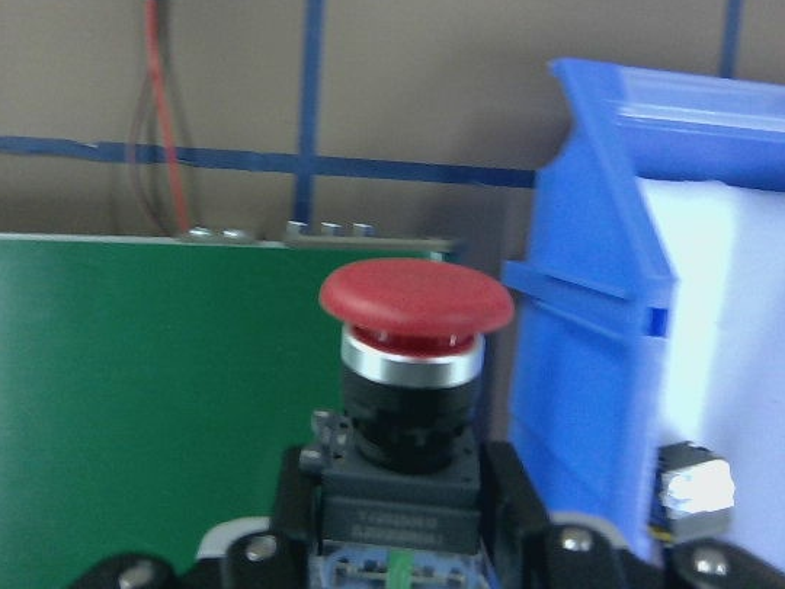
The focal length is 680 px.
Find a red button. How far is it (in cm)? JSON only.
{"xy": [439, 301], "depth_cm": 13.8}
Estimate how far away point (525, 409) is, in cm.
35.0
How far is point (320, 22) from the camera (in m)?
0.347
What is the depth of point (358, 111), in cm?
35.4
